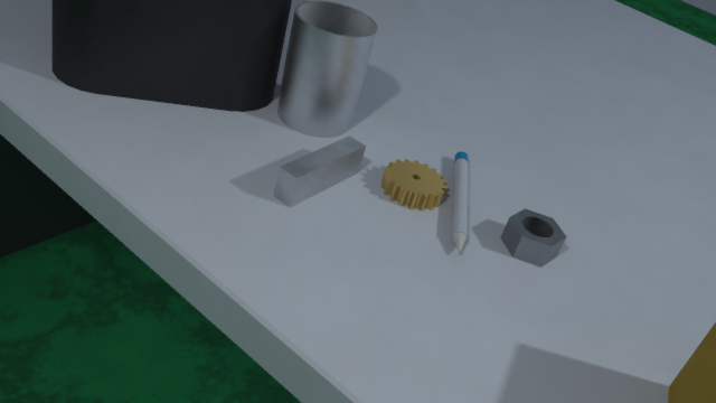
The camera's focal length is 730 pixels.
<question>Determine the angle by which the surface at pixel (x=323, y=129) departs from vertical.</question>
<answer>Approximately 3 deg</answer>
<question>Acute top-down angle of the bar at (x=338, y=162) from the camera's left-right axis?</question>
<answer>Approximately 52 deg</answer>
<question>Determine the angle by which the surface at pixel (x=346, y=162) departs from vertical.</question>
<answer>Approximately 1 deg</answer>
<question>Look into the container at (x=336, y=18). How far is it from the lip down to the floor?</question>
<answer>Approximately 7.1 cm</answer>
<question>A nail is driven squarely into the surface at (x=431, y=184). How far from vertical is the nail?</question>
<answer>Approximately 0 deg</answer>
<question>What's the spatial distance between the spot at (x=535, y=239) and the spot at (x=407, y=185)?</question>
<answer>Approximately 8.6 cm</answer>
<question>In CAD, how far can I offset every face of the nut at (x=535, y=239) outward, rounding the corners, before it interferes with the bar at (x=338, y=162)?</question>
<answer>Approximately 10.2 cm</answer>
